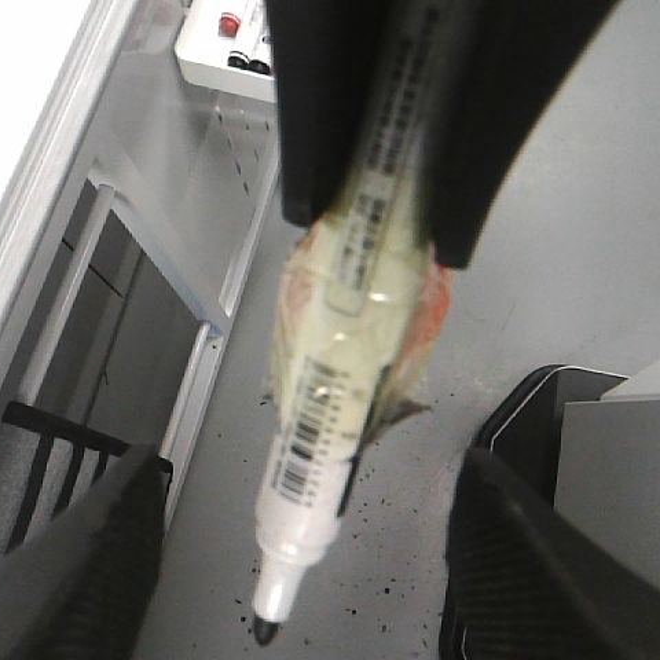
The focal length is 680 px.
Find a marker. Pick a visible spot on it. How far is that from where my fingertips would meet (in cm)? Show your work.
Where the fingertips would meet: at (306, 495), depth ≈ 11.6 cm
Marker: at (349, 343), depth ≈ 9.6 cm
Ahead = object depth - fingertip depth = 9.6 - 11.6 = -2.0 cm
Right of the fingertips ≈ 0.6 cm
Down from the fingertips ≈ -2.7 cm
Straight-line distance = √(ahead² + right² + down²) = √((-2.0)² + 0.6² + (-2.7)²) = 3.4 cm
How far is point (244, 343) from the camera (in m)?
1.108
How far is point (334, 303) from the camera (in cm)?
9.5
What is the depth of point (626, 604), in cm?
7.2
